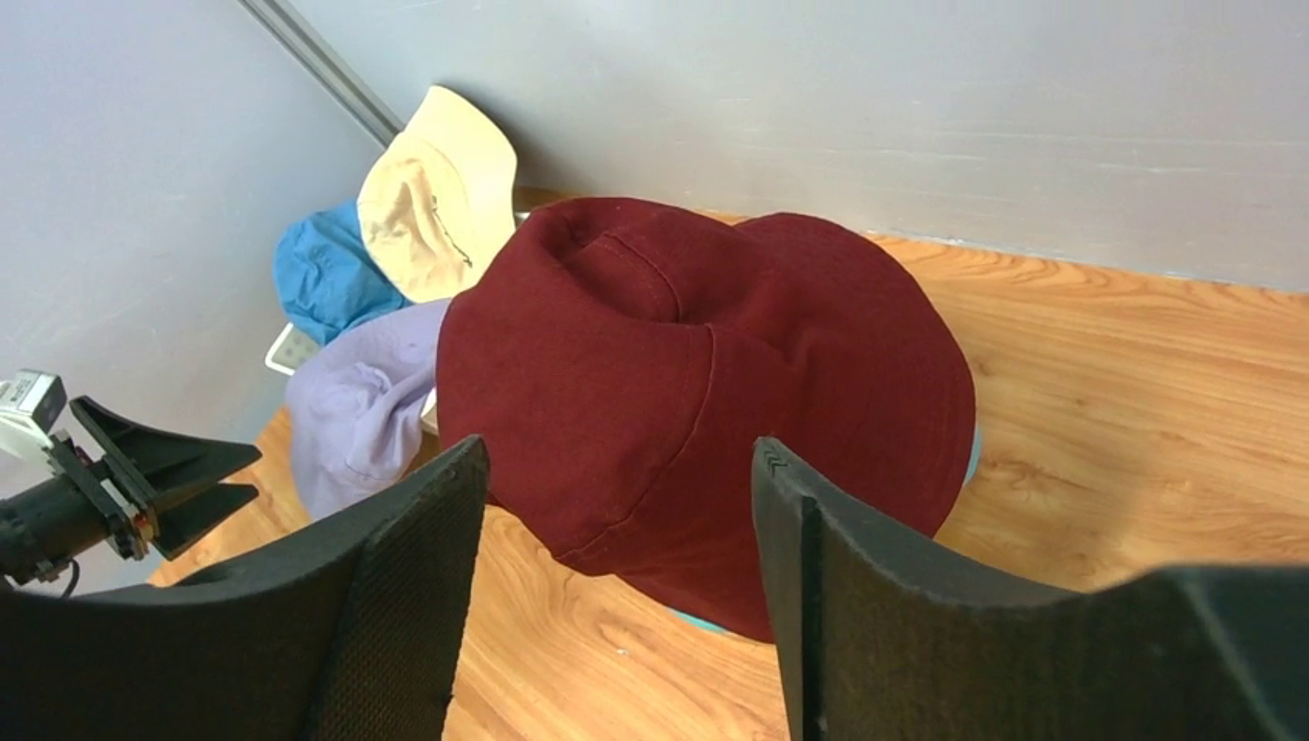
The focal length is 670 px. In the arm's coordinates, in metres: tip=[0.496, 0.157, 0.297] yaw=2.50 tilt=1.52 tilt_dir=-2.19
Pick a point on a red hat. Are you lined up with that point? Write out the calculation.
Red hat: at (661, 335)
Where the gripper would land if it went straight down: (869, 694)
Offset right in the image: about -0.005 m
Offset up in the image: about 0.062 m
Image right, in the arm's axes = (cos(yaw), sin(yaw)) = (cos(2.50), sin(2.50)) = (-0.801, 0.598)
Image up, in the arm's axes = (-sin(yaw), cos(yaw)) = (-0.598, -0.801)
Move = offset right * image right + offset up * image up = -0.005 * (-0.801, 0.598) + 0.062 * (-0.598, -0.801) = (-0.033, -0.053) m
Target = tip + move = (0.496, 0.157) + (-0.033, -0.053) = (0.463, 0.104) m
Distance to move = sqrt((-0.033)^2 + (-0.053)^2) = 0.062 m
Lined up (within 0.02 m)? 0.062 >= 0.02, so no
